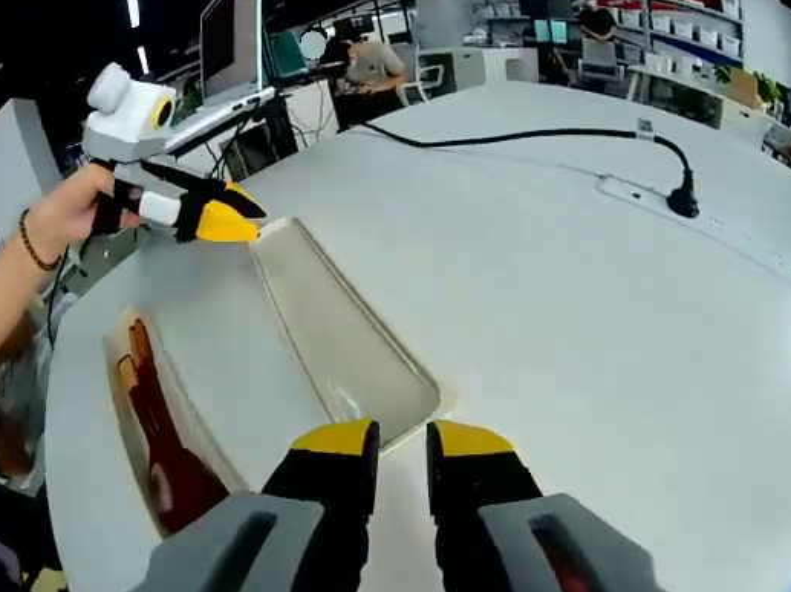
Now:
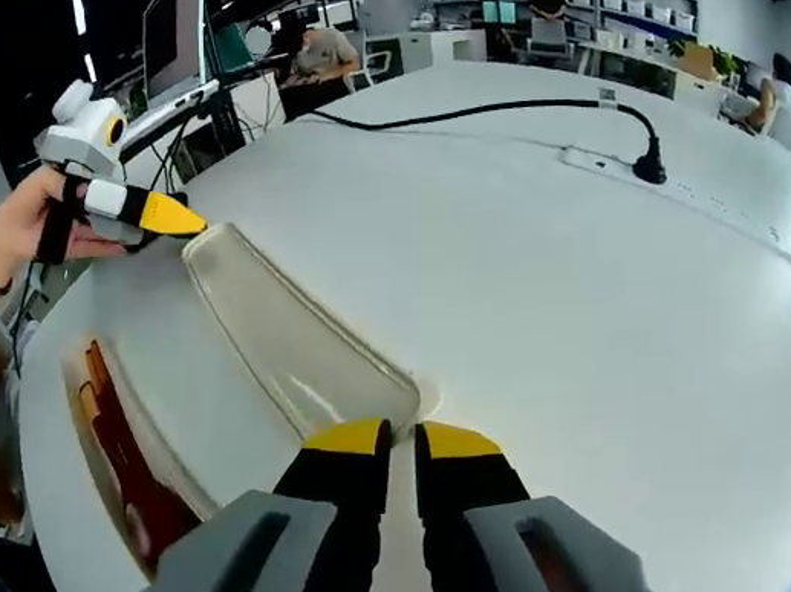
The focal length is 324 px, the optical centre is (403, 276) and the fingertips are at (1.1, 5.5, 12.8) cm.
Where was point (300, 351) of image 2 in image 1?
[341, 348]
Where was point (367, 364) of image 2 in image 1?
[400, 363]
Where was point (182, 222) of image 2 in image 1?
[237, 233]
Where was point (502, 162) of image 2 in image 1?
[542, 187]
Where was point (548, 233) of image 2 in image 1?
[575, 260]
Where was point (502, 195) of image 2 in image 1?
[537, 221]
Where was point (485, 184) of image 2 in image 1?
[522, 210]
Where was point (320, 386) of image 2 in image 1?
[354, 380]
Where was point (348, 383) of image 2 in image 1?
[379, 379]
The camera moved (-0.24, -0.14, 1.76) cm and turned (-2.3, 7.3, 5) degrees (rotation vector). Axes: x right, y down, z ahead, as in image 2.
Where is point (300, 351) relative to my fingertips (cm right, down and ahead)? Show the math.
In image 1: (341, 348)
Lens distortion: small
Without the rotation = (341, 348) rotated by (2.3, -7.3, -5) degrees = (304, 344)
Disparity in y = 344 - 351 = -7 px, too small to triangulate
Depth ~ 15.9 cm
Right of the camera ~ -5.4 cm
Down from the camera ~ 3.9 cm
Offset = (right, down, depth) - fingertips = (-5.4, 3.9, 15.9) - (1.1, 5.5, 12.8) = (-6.5, -1.6, 3.1) cm
Between the fingers? no
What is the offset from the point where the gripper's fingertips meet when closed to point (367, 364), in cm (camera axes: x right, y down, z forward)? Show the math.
In image 1: (400, 363)
Lens distortion: too large to triangulate
Depth ~ 14.9 cm
Right of the camera ~ -1.7 cm
Down from the camera ~ 4.2 cm
Offset = (right, down, depth) - fingertips = (-1.7, 4.2, 14.9) - (1.1, 5.5, 12.8) = (-2.8, -1.3, 2.1) cm
Between the fingers? no
